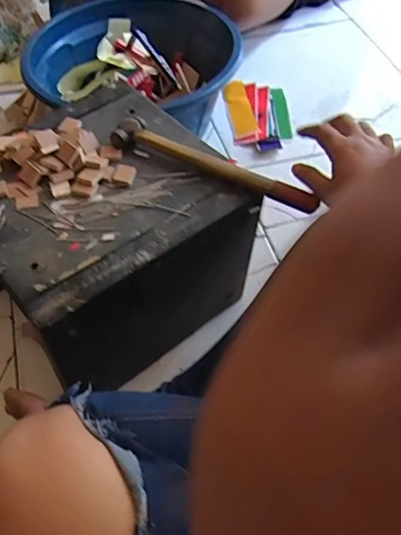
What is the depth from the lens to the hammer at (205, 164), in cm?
50.2
